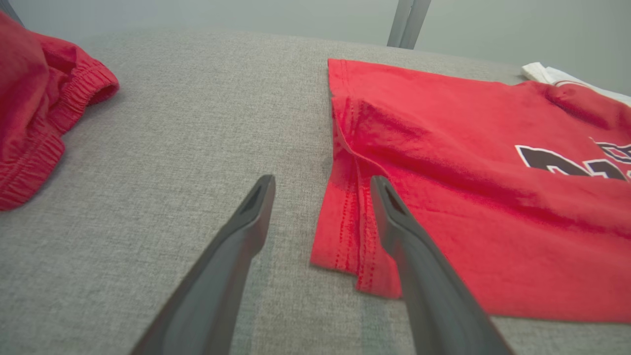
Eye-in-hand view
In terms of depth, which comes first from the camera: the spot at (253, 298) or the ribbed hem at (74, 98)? I'd say the spot at (253, 298).
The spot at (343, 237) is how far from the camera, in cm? Roughly 12.5 cm.
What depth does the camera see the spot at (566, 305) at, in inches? Estimated at 4.3 in.
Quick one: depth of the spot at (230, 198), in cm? The spot at (230, 198) sits about 13.7 cm away.
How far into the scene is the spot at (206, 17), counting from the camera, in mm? I'd estimate 570 mm.
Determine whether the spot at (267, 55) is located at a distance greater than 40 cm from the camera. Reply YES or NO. NO
